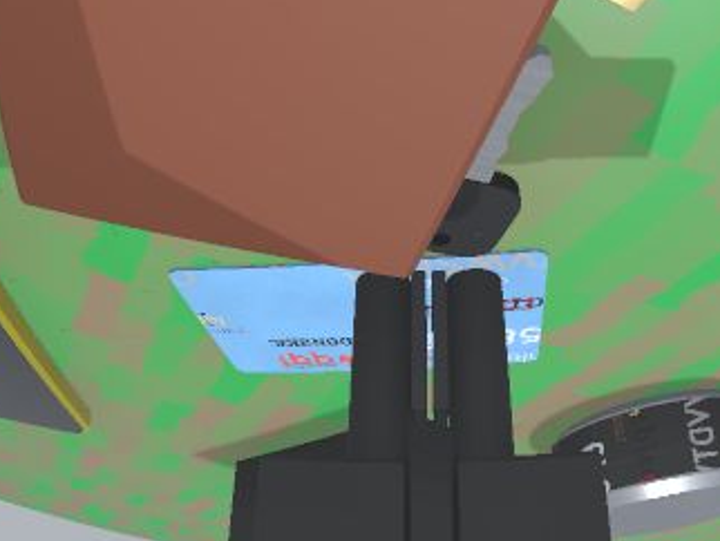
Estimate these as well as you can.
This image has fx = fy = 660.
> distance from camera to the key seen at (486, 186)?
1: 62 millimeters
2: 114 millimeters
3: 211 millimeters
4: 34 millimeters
2: 114 millimeters
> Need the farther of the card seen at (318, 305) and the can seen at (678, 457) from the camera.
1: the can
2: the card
1: the can
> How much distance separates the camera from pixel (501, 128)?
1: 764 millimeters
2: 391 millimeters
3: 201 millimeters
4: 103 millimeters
4: 103 millimeters
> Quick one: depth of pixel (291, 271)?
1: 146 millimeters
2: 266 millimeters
1: 146 millimeters
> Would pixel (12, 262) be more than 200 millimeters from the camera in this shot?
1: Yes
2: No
2: No
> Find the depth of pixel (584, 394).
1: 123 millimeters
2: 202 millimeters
2: 202 millimeters
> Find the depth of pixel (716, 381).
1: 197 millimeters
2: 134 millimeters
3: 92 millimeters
1: 197 millimeters
